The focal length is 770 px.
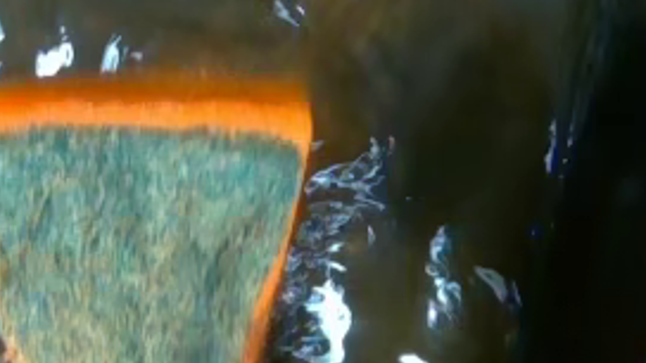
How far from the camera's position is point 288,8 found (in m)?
0.12

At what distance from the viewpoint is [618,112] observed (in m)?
0.13

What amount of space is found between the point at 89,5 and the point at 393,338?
3.09 inches

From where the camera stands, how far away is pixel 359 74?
0.13 meters

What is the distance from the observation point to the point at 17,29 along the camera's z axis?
118 mm

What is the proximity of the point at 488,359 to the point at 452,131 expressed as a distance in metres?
0.04

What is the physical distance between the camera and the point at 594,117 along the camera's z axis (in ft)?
0.43

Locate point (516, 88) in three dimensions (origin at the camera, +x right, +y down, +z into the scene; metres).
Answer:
(0.031, -0.015, 0.135)

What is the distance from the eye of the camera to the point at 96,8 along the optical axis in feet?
0.39

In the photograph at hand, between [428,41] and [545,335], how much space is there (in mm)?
51

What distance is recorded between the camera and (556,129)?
137mm

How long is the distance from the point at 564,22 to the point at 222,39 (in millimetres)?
55

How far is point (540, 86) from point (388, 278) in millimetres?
41

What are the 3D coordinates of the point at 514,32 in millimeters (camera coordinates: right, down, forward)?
(30, -24, 132)

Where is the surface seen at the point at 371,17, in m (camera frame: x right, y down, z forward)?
(0.007, -0.026, 0.128)

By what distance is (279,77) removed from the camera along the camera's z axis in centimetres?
12.7

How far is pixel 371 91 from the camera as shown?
13.1 centimetres

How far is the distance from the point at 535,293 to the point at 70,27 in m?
0.09
